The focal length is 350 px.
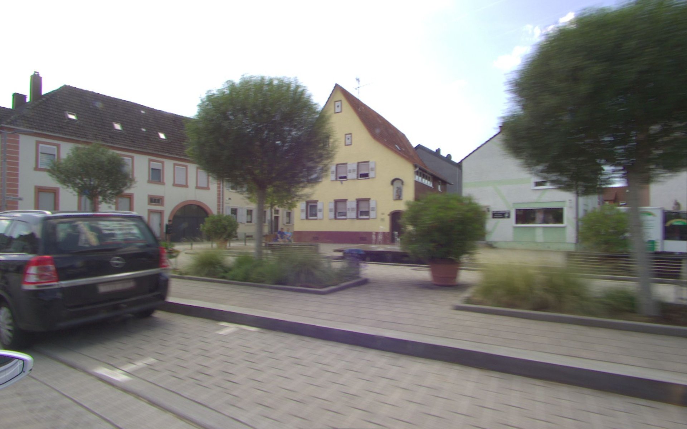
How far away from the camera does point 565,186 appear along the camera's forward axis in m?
5.90

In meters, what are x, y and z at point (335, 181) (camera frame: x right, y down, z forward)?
(-0.69, -3.12, 29.02)

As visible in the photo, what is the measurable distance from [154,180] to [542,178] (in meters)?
28.9

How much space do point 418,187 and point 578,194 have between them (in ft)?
75.6

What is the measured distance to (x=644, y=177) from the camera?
5589mm

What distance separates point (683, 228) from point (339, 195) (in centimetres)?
2068

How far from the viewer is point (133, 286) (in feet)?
15.1

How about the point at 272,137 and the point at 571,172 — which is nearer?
the point at 571,172

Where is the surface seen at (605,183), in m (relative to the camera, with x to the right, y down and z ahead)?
(4.20, -0.58, 5.65)

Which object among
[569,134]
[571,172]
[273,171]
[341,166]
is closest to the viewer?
[569,134]

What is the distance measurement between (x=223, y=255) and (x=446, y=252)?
548 cm

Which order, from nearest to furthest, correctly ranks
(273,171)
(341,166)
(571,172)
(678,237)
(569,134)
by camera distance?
(569,134) < (571,172) < (273,171) < (678,237) < (341,166)

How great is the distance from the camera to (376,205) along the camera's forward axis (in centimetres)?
2721

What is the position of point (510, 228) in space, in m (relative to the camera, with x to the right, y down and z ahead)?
(11.17, 0.45, 23.57)

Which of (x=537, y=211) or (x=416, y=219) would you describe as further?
(x=537, y=211)

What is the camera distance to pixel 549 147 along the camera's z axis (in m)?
5.15

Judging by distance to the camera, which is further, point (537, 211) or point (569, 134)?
point (537, 211)

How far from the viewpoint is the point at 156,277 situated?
4.85m

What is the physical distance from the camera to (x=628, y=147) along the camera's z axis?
5.05 m

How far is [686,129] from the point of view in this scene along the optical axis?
14.0 feet

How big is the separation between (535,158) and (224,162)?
6.02 metres

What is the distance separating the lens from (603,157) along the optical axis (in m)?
4.92

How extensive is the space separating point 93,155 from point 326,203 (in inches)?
761
